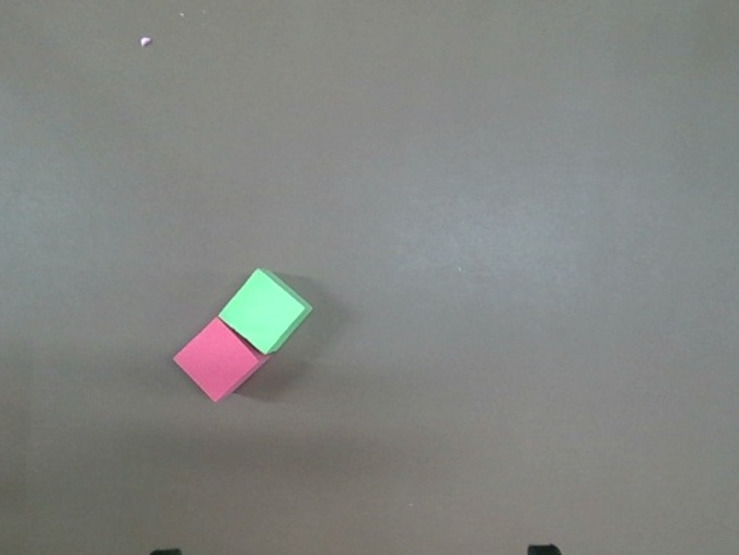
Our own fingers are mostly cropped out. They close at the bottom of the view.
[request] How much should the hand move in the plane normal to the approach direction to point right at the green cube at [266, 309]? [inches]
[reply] 4.2 to the left / 1.7 up
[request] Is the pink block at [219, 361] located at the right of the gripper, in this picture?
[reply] no
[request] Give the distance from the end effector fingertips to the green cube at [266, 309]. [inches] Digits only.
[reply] 16.2
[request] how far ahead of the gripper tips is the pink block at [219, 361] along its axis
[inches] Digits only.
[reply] 15.5
